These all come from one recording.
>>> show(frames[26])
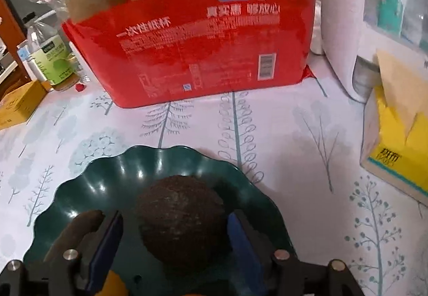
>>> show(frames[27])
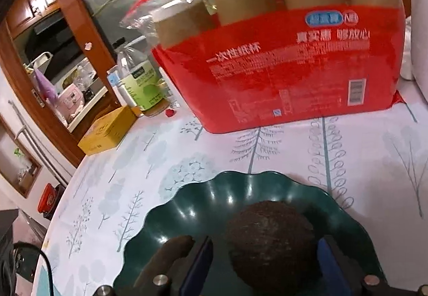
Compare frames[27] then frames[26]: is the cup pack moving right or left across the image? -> left
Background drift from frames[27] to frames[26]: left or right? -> left
